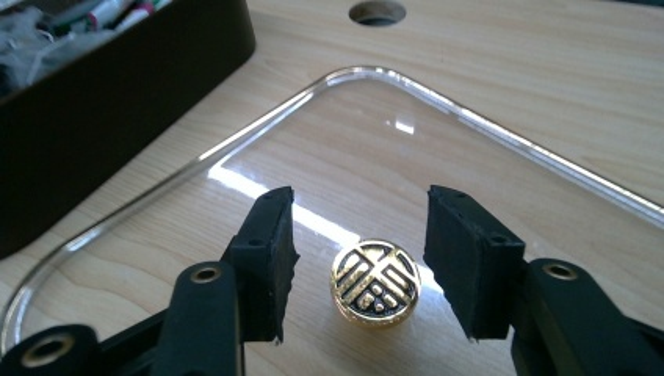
Query: the gold knob how wide
Result: 3.6 centimeters.
